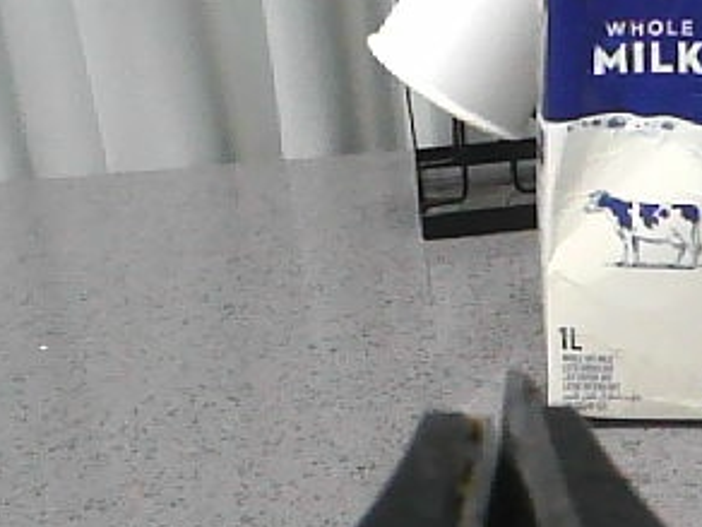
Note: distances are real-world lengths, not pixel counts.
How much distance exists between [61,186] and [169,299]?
0.773 ft

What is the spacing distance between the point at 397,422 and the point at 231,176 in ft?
1.181

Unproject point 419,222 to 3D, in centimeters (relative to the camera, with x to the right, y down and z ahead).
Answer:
(3.7, -2.2, 64.6)

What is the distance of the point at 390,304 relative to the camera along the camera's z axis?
21.54 inches

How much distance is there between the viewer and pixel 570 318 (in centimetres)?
39.9

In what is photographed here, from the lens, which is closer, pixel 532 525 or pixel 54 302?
pixel 532 525

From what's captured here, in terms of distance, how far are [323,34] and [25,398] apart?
35.0 cm

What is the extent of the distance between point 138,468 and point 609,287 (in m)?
0.180

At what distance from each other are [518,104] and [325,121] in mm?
246

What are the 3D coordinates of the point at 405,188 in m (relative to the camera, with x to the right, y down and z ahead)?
(0.032, -0.044, 0.705)

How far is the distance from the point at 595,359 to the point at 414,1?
0.233 meters

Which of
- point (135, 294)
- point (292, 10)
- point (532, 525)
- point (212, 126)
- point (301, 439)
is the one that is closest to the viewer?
point (532, 525)

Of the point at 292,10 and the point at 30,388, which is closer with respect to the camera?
the point at 30,388

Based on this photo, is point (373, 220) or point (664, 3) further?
point (373, 220)

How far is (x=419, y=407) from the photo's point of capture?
451 mm

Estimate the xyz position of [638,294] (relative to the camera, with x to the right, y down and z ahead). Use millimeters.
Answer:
(96, 11, 389)

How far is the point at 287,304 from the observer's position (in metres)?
0.563

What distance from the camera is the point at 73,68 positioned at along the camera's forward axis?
0.793 metres

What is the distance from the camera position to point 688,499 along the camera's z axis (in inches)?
14.57

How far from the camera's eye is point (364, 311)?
543 mm

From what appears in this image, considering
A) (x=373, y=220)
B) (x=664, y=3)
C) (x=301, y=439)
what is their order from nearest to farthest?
(x=664, y=3)
(x=301, y=439)
(x=373, y=220)

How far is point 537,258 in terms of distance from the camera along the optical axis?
0.577 meters

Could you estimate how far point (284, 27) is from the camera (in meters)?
0.764
